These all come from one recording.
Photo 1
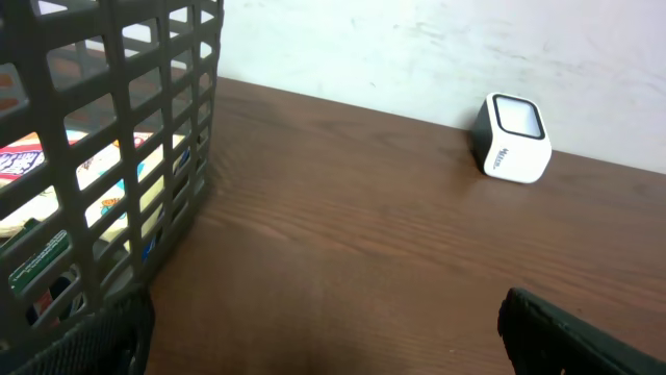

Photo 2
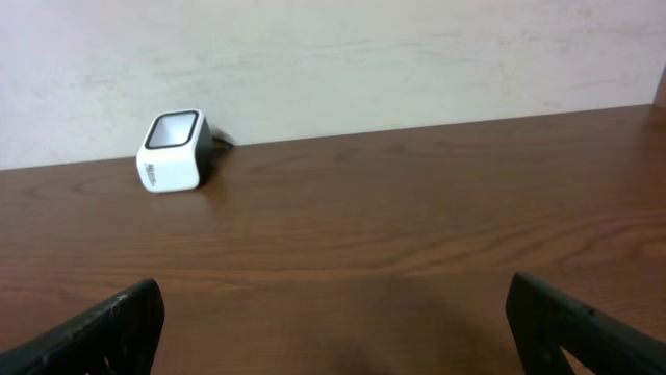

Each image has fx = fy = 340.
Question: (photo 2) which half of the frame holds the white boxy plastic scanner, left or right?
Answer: Left

